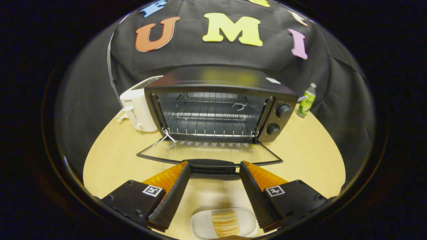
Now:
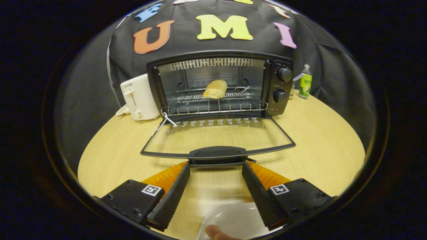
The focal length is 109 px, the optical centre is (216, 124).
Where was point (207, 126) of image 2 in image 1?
[202, 146]
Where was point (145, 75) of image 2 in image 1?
[143, 95]
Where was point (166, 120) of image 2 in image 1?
[166, 136]
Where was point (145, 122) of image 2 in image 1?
[146, 133]
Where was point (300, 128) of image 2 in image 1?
[284, 155]
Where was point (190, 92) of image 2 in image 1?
[189, 105]
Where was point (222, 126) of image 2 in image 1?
[215, 148]
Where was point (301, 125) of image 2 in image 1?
[287, 151]
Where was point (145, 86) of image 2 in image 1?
[145, 104]
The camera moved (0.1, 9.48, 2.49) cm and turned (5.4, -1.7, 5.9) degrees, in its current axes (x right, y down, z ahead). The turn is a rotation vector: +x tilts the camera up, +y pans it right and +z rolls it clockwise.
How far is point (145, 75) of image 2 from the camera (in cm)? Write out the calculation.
In image 1: (143, 95)
Lens distortion: too large to triangulate
Depth by eye ≈ 21.7 cm
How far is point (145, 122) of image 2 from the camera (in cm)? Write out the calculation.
In image 1: (146, 133)
Lens distortion: too large to triangulate
Depth by eye ≈ 29.6 cm
